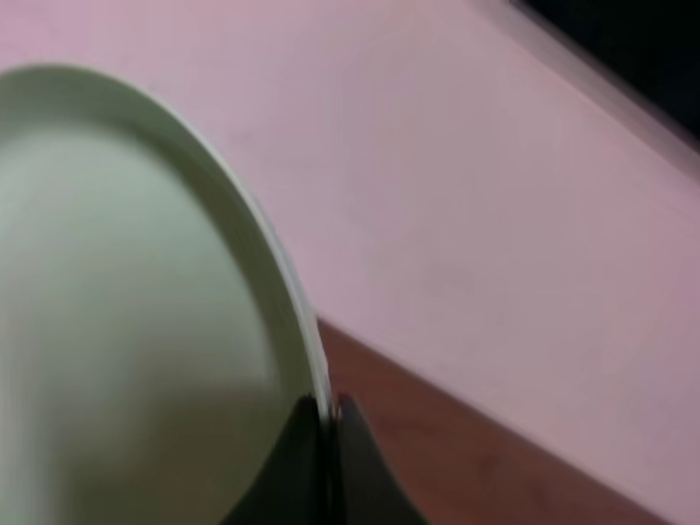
camera to the spot at pixel 2,148 distance pls
=> around 12.1 cm
Tell me whether the plate near 75,320 is closer to the camera than the spot at pixel 597,69. (yes/no)
=> yes
Which one's nearer, the spot at pixel 362,442 or the spot at pixel 47,136?
=> the spot at pixel 362,442
please estimate depth for the spot at pixel 410,223
=> around 48.8 cm
Need depth of the spot at pixel 280,228 from the camera.
=> around 50.1 cm
Estimate how far from the lens the spot at pixel 320,232 is.
=> around 50.1 cm
Give the 3D distance separating the plate near 75,320 and the spot at pixel 410,223.
=> around 39.6 cm
